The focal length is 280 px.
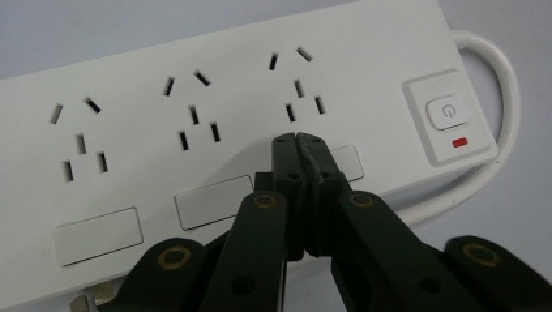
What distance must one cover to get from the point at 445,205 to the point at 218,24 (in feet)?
0.469

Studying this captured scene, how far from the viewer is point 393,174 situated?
114 millimetres

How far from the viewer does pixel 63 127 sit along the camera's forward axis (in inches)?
4.31

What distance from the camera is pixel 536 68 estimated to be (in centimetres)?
15.4

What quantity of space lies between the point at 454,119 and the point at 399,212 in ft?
0.152

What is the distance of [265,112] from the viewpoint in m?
0.115

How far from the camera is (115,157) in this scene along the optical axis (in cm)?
10.9

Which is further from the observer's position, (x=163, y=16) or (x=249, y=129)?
(x=163, y=16)

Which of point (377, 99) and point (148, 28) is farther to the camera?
point (148, 28)

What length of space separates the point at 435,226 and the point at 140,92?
0.146 metres

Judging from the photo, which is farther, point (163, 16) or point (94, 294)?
point (163, 16)

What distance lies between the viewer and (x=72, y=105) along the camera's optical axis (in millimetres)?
111

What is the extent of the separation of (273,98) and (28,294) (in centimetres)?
11.4

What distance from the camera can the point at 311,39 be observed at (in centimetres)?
12.2

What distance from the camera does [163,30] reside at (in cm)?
14.4

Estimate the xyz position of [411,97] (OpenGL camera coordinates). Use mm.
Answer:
(57, 25, -119)

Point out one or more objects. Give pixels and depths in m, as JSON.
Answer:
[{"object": "strip", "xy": [196, 77], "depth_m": 0.116}, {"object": "power button", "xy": [446, 111], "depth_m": 0.118}]

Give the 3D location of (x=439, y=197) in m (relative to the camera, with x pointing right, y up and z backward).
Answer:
(0.077, -0.020, -0.134)
